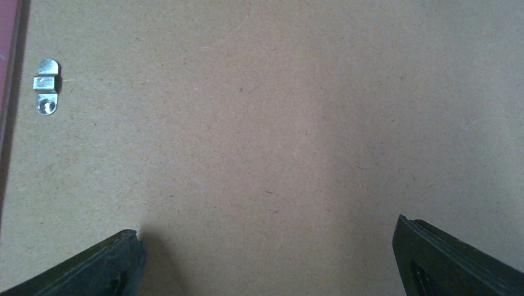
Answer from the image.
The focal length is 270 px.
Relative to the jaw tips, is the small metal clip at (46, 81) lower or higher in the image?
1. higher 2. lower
1
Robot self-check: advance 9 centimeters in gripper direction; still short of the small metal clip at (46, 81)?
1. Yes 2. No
2
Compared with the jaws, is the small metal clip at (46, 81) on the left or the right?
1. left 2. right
1
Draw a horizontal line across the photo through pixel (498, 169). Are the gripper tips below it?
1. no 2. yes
2
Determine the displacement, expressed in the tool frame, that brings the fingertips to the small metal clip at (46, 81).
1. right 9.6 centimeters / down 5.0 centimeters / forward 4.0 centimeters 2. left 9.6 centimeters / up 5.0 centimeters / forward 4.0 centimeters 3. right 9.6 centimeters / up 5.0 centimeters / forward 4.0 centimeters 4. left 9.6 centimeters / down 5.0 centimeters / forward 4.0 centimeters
2
